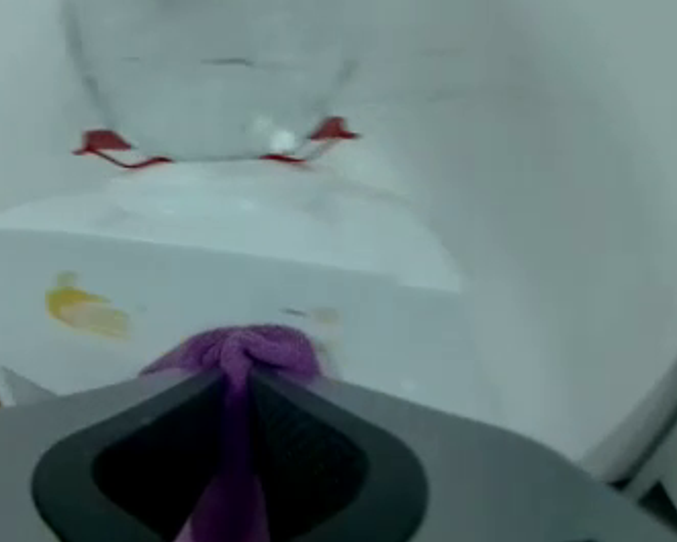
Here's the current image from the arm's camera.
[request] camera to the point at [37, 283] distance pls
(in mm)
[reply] 108 mm
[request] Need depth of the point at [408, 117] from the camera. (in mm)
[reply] 418 mm
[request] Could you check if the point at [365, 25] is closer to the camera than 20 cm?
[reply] no
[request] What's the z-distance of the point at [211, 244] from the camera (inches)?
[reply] 4.2 in
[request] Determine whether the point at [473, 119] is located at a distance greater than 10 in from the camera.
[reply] yes
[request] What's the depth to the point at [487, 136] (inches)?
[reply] 16.7 in
